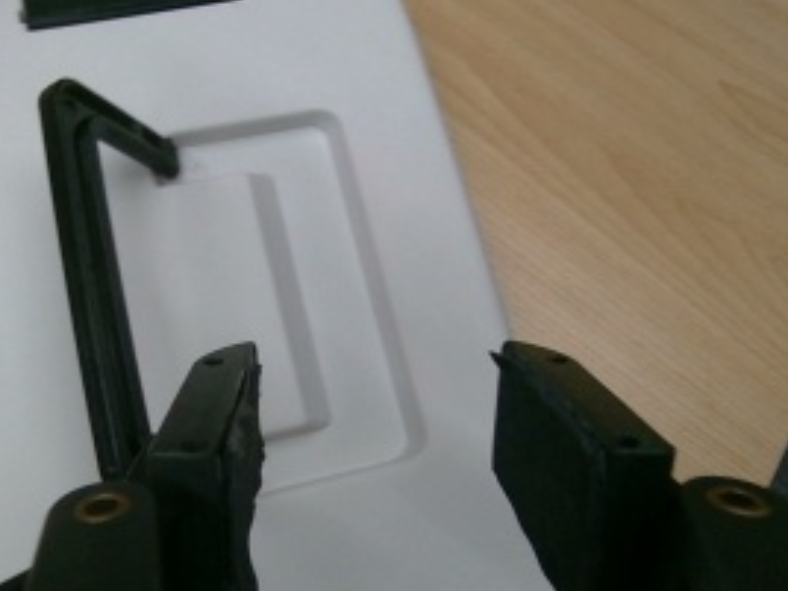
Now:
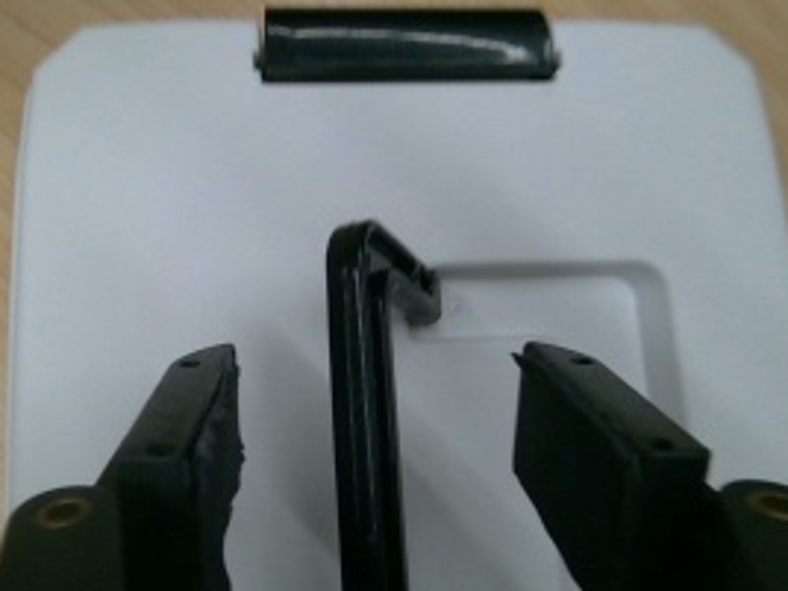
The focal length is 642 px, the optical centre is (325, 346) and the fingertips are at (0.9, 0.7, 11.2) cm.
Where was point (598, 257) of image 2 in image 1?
[288, 110]
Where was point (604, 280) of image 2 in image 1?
[302, 130]
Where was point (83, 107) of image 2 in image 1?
out of view
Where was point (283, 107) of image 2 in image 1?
[44, 44]
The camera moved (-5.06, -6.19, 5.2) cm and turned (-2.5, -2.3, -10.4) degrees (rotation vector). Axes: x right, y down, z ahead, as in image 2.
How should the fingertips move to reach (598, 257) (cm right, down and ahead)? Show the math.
In image 1: (288, 110)
Lens distortion: small
Without the rotation = (288, 110) rotated by (2.5, 2.3, 10.4) degrees = (360, 77)
Parallax in x = 360 - 598 = -238 px
Pixels from centre = 360 - 325 = 35 px
Depth = (focal length * move right - pixels from centre * move ahead) / parallax = (642 * (-5.06) - 35 * 5.2) / (-238) = (-3248.52 - 182) / (-238) = -3430.52 / (-238) = 14.4 cm
Right of the camera = (x - centre x) * depth / focal length = (598 - 325) * 14.4 / 642 = 6.1 cm
Down from the camera = (y - centre y) * depth / focal length = (257 - 346) * 14.4 / 642 = -2.0 cm
Offset = (right, down, depth) - fingertips = (6.1, -2.0, 14.4) - (0.9, 0.7, 11.2) = (5.2, -2.7, 3.2) cm
Would the fingertips close on that exact spot? no
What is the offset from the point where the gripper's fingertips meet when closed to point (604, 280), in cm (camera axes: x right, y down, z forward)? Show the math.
In image 1: (302, 130)
Lens distortion: small
Without the rotation = (302, 130) rotated by (2.5, 2.3, 10.4) degrees = (370, 100)
Parallax in x = 370 - 604 = -234 px
Pixels from centre = 370 - 325 = 45 px
Depth = (focal length * move right - pixels from centre * move ahead) / parallax = (642 * (-5.06) - 45 * 5.2) / (-234) = (-3248.52 - 234) / (-234) = -3482.52 / (-234) = 14.9 cm
Right of the camera = (x - centre x) * depth / focal length = (604 - 325) * 14.9 / 642 = 6.5 cm
Down from the camera = (y - centre y) * depth / focal length = (280 - 346) * 14.9 / 642 = -1.5 cm
Offset = (right, down, depth) - fingertips = (6.5, -1.5, 14.9) - (0.9, 0.7, 11.2) = (5.6, -2.2, 3.7) cm
Would the fingertips close on that exact spot? no
